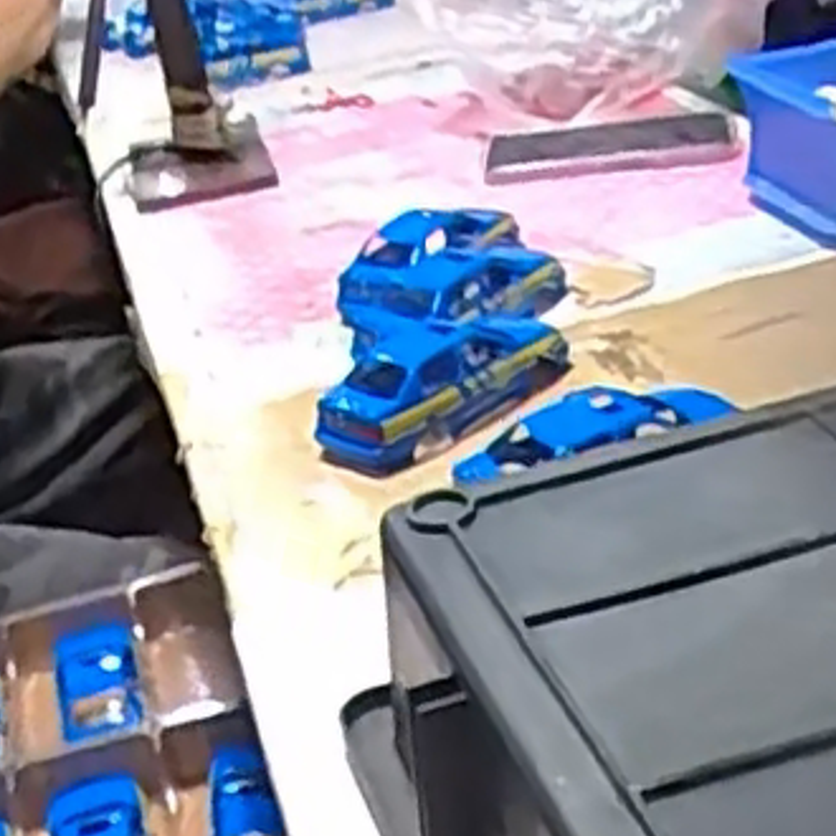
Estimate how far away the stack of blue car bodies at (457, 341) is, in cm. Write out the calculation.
Edges: (411, 210), (410, 465)
True span ≈ 13.0 cm
Apparent span = √((411 − 410)² + (465 − 210)²) = 255 px
Focal length ≈ 1440 px
Distance from the camera = focal length × true span / apparent span = 1440 × 13.0 / 255 = 73.4 cm
